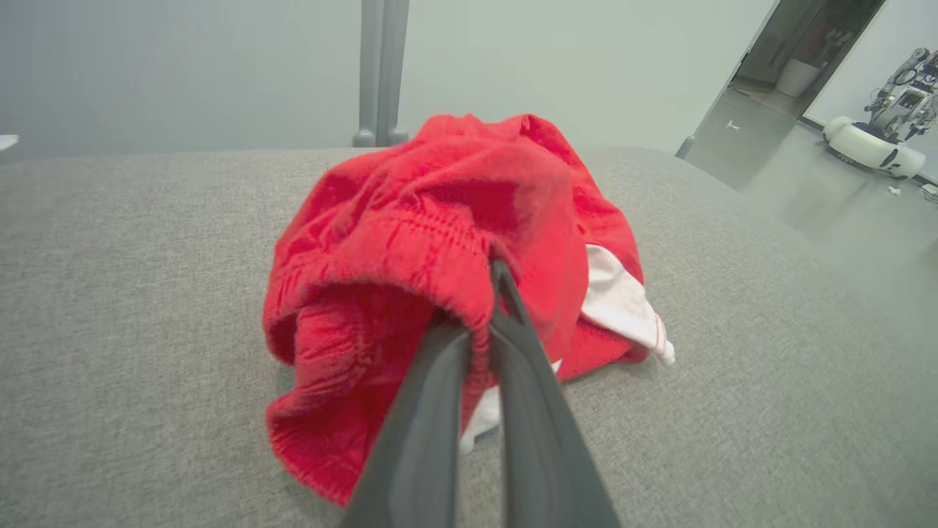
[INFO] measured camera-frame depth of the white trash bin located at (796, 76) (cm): 339.9
